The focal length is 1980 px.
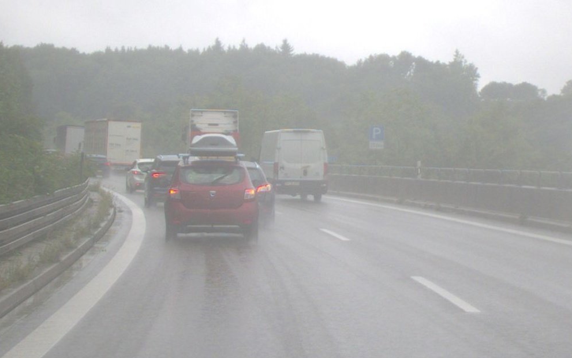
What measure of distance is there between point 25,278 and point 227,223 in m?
13.5

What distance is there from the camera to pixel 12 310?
61.4ft

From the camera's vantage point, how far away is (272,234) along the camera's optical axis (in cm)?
3509

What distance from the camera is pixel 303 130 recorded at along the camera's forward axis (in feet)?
227

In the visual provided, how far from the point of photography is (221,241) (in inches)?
1377

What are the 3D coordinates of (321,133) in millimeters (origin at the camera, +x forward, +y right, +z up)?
(69272, 1226, 1586)

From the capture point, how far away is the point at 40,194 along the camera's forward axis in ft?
96.6

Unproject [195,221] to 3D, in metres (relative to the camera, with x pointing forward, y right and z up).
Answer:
(35.16, -1.60, -0.75)

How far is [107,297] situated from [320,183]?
156 ft

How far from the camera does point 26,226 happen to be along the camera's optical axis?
26840mm

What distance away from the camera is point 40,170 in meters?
32.2

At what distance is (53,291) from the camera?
2252cm

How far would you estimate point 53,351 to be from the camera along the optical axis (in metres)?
15.8

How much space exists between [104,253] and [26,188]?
2180 millimetres

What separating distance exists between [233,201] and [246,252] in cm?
93

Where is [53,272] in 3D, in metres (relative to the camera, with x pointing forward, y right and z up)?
(24.50, -2.87, -1.14)
